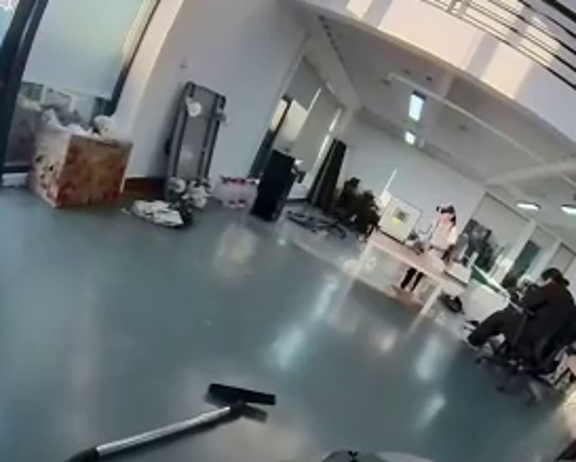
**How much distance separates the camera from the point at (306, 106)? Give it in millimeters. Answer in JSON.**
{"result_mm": 6122}

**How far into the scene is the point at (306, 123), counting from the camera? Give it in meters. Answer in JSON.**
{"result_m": 6.333}

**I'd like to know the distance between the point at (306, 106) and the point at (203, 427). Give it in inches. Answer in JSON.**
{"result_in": 237.0}

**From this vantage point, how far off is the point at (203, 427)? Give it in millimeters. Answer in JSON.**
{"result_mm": 957}

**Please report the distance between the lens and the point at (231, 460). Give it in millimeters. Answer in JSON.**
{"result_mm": 864}

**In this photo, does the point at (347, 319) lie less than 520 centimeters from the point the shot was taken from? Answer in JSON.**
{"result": true}

